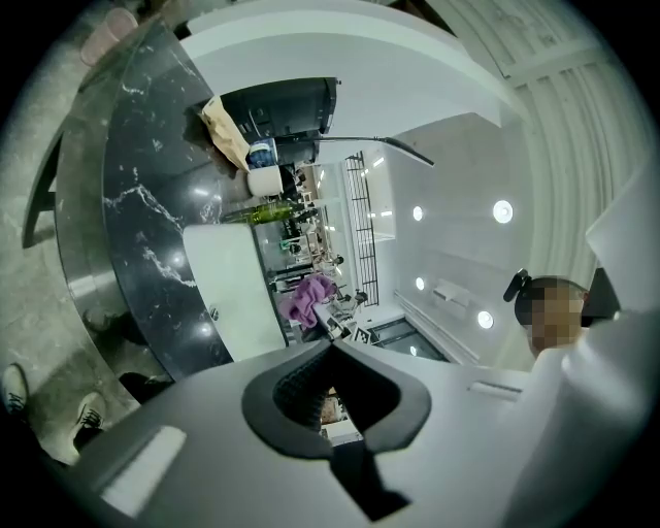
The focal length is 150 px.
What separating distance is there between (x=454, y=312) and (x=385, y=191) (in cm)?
509.7

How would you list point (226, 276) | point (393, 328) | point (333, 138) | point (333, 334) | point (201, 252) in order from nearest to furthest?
point (201, 252) → point (226, 276) → point (333, 334) → point (333, 138) → point (393, 328)

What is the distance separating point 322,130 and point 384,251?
19.344 ft

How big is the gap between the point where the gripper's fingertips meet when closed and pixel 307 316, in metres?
0.295

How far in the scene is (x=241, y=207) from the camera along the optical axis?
340 mm

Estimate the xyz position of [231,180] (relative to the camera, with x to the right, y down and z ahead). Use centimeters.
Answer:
(-21.3, -18.0, 28.2)

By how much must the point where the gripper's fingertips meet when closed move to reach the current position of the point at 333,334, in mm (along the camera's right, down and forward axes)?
(1, 126, 262)

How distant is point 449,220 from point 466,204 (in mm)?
741

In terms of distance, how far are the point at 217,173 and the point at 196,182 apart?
79mm

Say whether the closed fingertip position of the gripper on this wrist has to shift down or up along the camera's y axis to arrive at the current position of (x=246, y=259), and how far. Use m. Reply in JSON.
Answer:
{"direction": "up", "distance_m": 0.063}

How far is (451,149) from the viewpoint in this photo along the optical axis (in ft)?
10.149

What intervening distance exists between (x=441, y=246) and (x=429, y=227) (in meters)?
0.794

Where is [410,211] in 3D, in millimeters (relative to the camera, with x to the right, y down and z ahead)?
(3033, -1935, 5291)

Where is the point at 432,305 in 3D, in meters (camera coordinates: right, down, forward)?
(3.939, 1.626, 5.239)

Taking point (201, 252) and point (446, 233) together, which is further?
point (446, 233)

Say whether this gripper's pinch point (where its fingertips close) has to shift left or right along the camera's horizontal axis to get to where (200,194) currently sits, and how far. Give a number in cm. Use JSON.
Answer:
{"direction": "left", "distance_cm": 18.8}

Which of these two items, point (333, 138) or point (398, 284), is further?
point (398, 284)

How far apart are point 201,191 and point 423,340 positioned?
6821 mm

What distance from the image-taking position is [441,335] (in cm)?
446.5

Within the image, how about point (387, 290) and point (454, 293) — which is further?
point (387, 290)

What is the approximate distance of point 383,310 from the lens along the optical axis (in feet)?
21.917

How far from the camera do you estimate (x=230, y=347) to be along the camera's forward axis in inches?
7.23

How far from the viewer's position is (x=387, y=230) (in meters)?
6.189

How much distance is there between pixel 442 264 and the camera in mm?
4593

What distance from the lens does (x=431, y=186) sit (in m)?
4.168

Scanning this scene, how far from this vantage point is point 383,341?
17.911ft

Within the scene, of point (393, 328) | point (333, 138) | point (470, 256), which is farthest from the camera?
point (393, 328)
